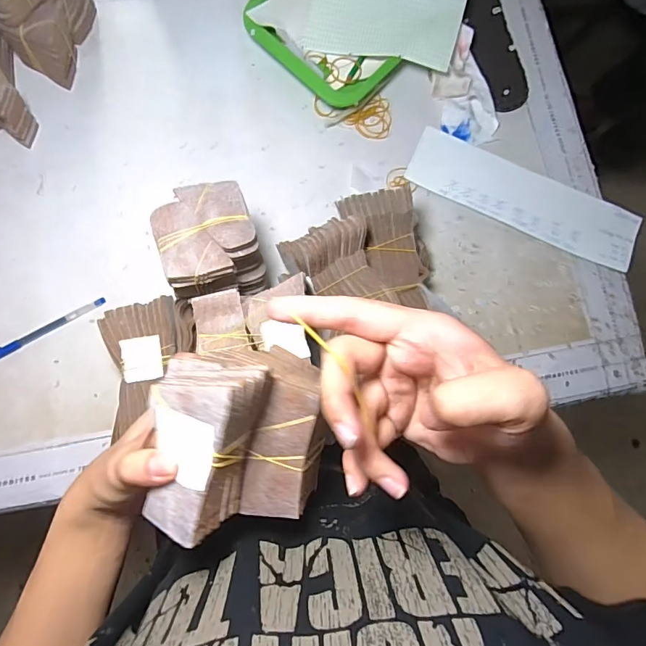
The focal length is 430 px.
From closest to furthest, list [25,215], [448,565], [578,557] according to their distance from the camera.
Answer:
[448,565]
[578,557]
[25,215]

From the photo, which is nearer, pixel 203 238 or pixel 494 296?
pixel 203 238

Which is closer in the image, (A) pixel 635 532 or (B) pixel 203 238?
(A) pixel 635 532

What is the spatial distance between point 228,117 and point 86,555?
0.53 meters

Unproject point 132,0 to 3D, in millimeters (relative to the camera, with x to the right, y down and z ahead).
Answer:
(-272, -460, 600)

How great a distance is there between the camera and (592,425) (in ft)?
5.19

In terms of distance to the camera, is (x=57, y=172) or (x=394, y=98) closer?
(x=57, y=172)

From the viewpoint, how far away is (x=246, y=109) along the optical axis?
1.918ft

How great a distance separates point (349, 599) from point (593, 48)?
222.1cm

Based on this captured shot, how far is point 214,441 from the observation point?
241mm

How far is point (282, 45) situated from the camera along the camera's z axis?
561 mm

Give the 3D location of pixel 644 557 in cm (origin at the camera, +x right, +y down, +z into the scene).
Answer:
(21.2, 15.5, 30.0)

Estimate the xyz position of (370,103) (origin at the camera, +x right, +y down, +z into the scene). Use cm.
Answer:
(6.7, -31.1, 61.3)

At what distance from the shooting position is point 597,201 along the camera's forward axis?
620 millimetres

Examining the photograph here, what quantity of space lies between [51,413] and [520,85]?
0.77 metres

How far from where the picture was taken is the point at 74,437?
1.651 feet

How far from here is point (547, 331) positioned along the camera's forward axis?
0.59m

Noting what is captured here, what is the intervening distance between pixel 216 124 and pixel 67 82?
20.6cm

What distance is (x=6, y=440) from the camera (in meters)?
0.49

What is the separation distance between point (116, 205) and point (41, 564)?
1.355 feet

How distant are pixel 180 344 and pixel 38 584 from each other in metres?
0.23

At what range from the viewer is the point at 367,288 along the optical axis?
486 mm

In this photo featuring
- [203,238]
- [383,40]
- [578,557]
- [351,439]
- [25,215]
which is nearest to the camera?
[351,439]
